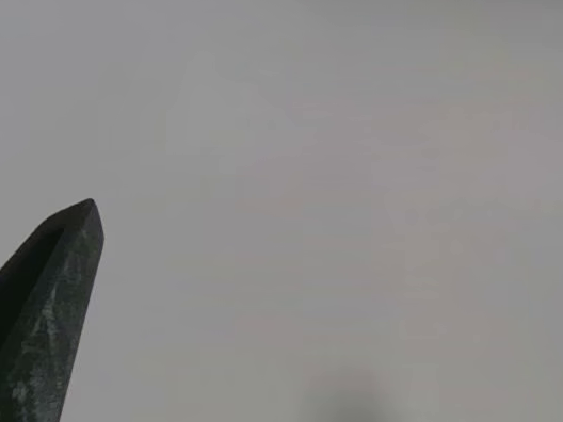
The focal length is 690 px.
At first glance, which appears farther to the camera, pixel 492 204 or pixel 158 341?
pixel 492 204

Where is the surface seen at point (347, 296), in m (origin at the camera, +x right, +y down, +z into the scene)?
(0.022, 0.029, 0.230)

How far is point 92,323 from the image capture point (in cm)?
22.6

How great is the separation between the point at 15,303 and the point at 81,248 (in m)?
0.02

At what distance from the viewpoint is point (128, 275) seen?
241 mm

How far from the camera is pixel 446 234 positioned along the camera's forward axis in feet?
0.82

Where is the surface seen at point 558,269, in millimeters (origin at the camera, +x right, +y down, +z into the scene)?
(96, 20, 235)

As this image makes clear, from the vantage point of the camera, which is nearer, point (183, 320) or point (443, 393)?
point (443, 393)

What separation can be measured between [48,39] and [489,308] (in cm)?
27.1

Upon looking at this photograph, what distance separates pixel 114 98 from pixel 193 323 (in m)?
0.14

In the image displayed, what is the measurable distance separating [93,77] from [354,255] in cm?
17.3

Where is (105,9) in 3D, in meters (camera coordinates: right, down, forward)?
(-0.099, -0.114, 0.397)

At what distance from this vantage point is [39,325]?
0.09 metres

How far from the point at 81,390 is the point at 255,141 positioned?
0.436ft

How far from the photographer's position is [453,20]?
1.217 ft

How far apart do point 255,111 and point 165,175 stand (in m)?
0.06

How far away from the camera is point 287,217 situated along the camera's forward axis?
260mm

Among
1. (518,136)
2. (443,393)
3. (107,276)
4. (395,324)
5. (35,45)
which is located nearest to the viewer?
(443,393)

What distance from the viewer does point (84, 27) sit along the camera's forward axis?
0.38 metres

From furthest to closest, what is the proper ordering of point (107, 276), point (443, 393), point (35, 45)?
point (35, 45), point (107, 276), point (443, 393)

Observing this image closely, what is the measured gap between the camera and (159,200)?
0.27 metres

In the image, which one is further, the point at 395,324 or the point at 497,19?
the point at 497,19

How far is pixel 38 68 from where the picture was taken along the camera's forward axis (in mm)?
350
